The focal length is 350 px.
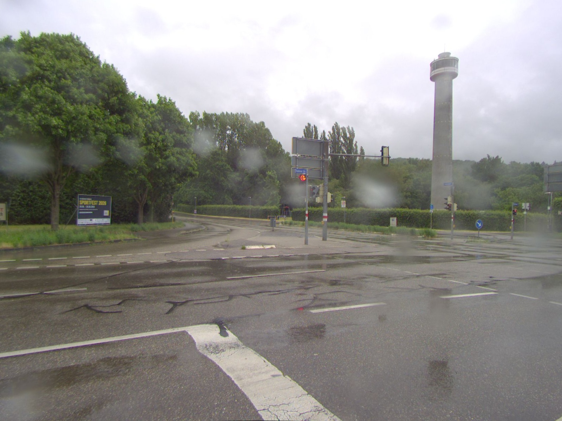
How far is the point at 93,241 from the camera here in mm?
16146

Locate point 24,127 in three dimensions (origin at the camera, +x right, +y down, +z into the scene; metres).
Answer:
(-14.07, -4.36, 18.18)

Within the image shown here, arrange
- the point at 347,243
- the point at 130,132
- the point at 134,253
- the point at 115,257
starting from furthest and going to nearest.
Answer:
1. the point at 130,132
2. the point at 347,243
3. the point at 134,253
4. the point at 115,257

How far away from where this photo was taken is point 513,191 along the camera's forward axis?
2929 inches

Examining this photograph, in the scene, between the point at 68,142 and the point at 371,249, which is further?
the point at 68,142

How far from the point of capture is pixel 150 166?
90.6 feet

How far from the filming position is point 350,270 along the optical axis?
31.5 ft

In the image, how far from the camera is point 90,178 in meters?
24.8

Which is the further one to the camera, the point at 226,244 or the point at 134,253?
the point at 226,244

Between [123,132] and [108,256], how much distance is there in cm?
1485

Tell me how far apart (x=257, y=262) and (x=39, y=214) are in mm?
36299

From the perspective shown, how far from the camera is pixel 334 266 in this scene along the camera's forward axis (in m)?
10.1

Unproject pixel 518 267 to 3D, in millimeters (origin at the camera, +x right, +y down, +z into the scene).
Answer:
(6972, 1612, 10607)

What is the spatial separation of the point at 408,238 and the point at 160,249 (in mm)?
23804

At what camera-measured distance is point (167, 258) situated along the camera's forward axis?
35.6ft

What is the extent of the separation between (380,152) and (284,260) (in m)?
15.5

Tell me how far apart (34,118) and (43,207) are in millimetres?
24182

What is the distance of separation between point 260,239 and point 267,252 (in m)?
5.31

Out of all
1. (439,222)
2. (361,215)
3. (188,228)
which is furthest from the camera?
(361,215)

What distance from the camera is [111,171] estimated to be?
26.8 metres

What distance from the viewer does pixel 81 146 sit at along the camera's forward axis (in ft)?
70.4

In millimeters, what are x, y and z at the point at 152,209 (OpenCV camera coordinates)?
(-15754, -89, 41513)

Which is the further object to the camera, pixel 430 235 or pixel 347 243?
pixel 430 235
